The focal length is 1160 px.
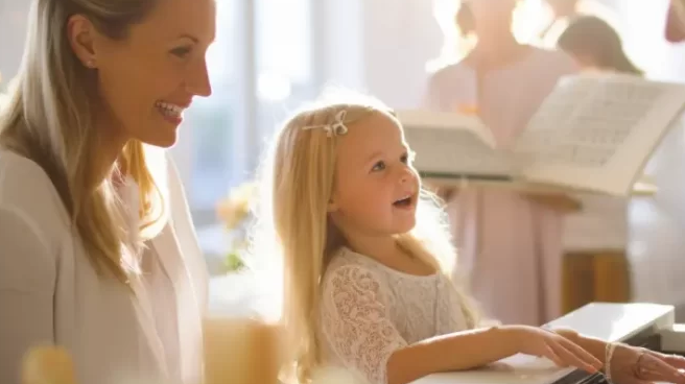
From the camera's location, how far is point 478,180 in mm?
2875

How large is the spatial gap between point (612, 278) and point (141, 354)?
8.34ft

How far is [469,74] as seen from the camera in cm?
322

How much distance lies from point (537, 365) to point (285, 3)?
3787mm

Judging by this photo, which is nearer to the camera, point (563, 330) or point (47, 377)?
point (47, 377)

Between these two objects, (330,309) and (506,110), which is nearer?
(330,309)

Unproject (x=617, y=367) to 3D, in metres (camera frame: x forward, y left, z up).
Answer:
(1.63, -0.39, -0.25)

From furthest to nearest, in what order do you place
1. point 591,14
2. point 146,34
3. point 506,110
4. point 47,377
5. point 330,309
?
point 591,14, point 506,110, point 330,309, point 146,34, point 47,377

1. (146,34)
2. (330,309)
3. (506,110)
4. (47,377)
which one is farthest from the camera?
(506,110)

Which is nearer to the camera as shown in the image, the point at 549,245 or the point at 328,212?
the point at 328,212

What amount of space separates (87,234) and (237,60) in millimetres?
3311

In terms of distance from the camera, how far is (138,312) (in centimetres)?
167

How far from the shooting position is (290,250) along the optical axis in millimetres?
2062

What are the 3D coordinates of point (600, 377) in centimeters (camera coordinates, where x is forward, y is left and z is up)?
(170, -38, -27)

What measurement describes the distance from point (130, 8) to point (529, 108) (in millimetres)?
1748

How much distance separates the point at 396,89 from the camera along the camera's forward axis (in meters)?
5.36

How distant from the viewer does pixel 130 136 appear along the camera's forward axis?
1725 mm

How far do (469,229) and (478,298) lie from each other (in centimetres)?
21

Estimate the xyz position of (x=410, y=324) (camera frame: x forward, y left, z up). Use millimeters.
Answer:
(2032, -120, -231)

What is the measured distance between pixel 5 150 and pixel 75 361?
30cm

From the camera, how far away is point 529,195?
3247 mm

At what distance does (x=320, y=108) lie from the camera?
2154 mm

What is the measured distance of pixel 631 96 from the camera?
2.88 metres
